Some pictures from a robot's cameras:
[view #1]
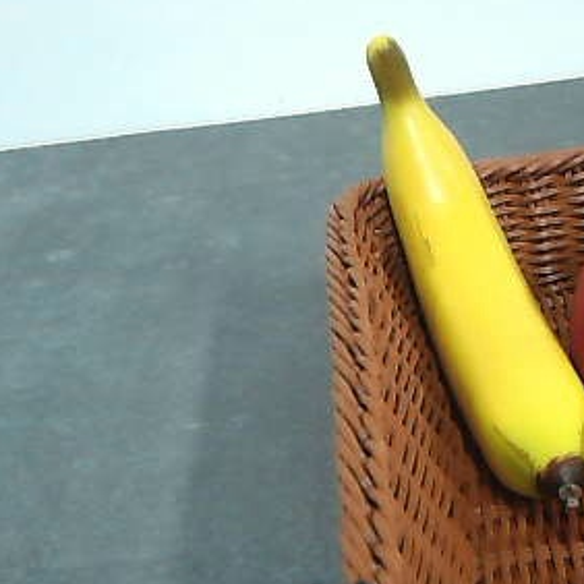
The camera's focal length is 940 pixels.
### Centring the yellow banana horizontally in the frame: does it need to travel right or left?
left

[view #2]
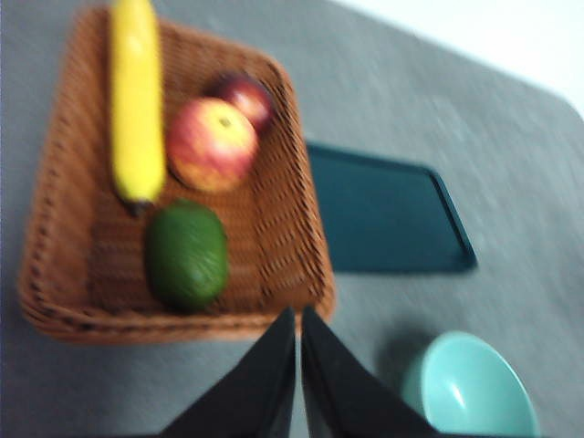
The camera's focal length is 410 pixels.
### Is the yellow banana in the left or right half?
left

